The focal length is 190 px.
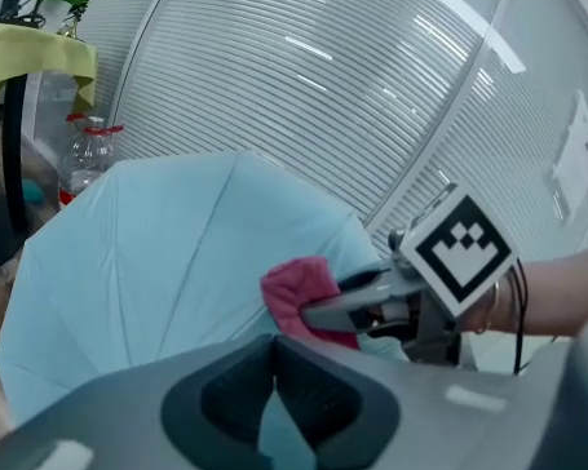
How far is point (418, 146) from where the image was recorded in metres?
0.548

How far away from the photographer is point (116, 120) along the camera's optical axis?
58.3 cm

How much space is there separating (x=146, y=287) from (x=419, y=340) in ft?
0.906

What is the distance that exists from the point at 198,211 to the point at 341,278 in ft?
0.714

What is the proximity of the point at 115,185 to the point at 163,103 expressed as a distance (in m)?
0.573

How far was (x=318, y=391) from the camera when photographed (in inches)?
2.71

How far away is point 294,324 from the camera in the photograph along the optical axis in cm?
19.8

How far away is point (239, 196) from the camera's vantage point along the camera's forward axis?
0.299 metres

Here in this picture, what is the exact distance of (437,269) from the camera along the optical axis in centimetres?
11.8

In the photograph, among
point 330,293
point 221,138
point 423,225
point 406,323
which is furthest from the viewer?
point 221,138

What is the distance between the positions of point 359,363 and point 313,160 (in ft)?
2.013

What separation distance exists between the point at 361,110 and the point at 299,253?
0.514 m

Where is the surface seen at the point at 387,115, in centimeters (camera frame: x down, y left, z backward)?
(-36.2, -29.1, -52.5)

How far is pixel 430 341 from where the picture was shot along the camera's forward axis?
0.133 meters

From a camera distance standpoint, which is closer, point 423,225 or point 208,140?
point 423,225

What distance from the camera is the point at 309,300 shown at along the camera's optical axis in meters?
0.201

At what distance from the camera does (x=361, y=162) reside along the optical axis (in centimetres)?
59.4

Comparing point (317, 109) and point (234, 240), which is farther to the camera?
point (317, 109)

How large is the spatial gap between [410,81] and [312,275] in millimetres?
668

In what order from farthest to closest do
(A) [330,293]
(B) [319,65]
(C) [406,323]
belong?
(B) [319,65], (A) [330,293], (C) [406,323]

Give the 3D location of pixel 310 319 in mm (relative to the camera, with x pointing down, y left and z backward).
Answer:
(87, -18, -191)

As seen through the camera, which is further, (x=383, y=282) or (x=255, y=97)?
(x=255, y=97)

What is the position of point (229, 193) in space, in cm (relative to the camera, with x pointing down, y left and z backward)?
(-6.8, 10.2, -29.6)
